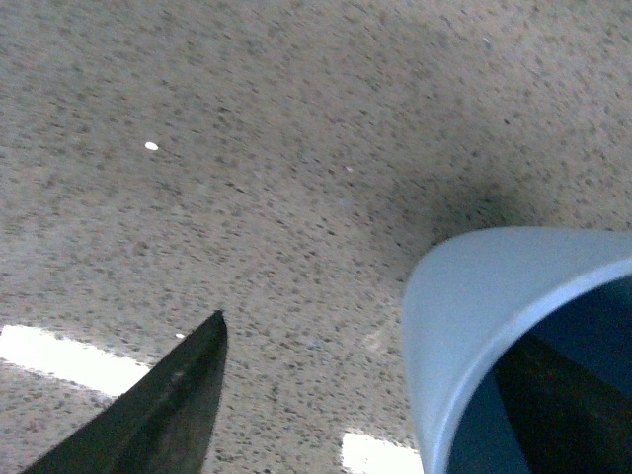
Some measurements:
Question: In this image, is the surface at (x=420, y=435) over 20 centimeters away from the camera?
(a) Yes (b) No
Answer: (b) No

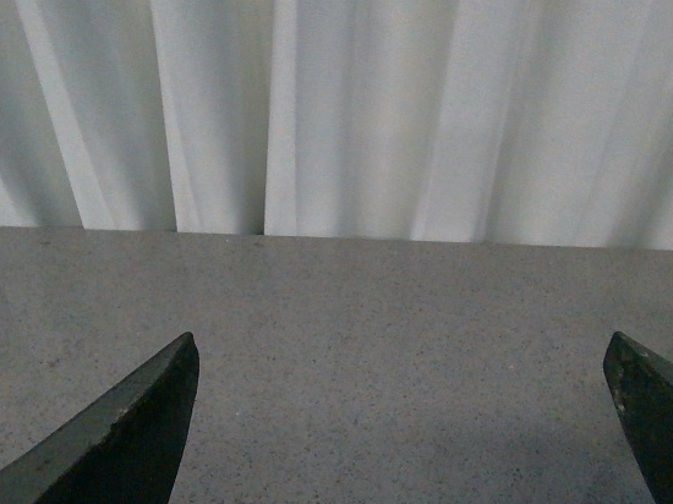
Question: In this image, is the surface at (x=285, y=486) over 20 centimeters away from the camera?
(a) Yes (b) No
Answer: (a) Yes

